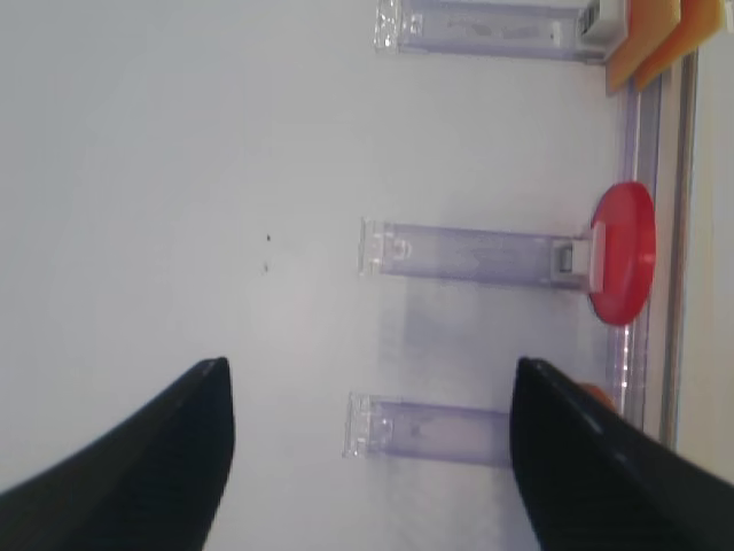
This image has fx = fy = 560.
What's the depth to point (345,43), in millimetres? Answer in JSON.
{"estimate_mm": 386}
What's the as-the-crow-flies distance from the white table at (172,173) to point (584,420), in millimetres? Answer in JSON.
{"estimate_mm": 349}
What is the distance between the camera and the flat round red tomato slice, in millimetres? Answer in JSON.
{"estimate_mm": 303}
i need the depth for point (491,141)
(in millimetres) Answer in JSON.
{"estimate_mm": 376}
